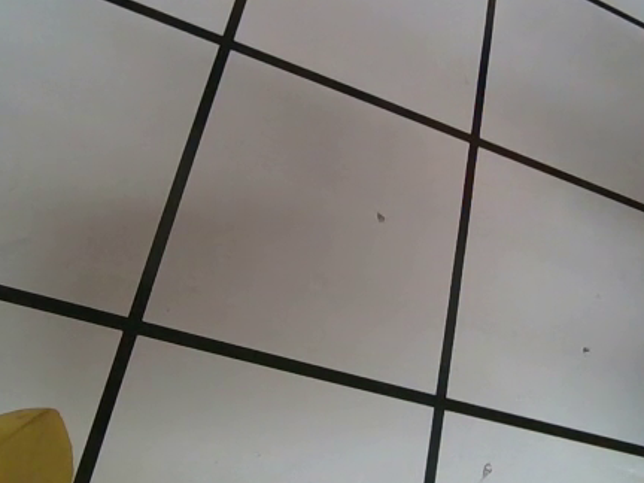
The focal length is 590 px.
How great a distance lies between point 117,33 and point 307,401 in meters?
0.131

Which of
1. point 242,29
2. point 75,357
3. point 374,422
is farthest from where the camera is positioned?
point 242,29

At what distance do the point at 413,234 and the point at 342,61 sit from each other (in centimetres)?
6.9

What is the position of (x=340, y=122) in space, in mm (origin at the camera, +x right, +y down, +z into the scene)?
(7, -42, 209)

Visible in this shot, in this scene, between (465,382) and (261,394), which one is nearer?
(261,394)

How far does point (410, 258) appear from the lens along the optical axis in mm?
204

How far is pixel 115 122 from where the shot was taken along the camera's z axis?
183 millimetres

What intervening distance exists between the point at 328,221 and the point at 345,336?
0.125 feet

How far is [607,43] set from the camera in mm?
267

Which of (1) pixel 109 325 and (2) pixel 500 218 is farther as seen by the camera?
(2) pixel 500 218

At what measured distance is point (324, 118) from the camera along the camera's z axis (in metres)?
0.207

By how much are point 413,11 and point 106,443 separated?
189 mm

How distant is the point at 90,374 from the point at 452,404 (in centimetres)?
11.2

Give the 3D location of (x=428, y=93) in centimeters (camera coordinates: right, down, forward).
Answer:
(4.1, -5.7, 22.5)

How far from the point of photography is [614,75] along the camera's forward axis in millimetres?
263

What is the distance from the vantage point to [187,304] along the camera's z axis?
17.6cm

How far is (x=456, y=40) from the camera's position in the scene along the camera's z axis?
23.7cm

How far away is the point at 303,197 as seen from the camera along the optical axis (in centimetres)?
19.7

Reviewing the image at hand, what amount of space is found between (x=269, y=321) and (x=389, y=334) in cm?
4.1

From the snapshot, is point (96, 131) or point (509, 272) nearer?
point (96, 131)

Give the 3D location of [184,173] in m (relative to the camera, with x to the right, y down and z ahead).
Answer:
(-0.043, -0.021, 0.186)

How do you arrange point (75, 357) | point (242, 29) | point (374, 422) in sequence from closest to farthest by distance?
point (75, 357), point (374, 422), point (242, 29)

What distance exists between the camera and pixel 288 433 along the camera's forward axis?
17.6 cm
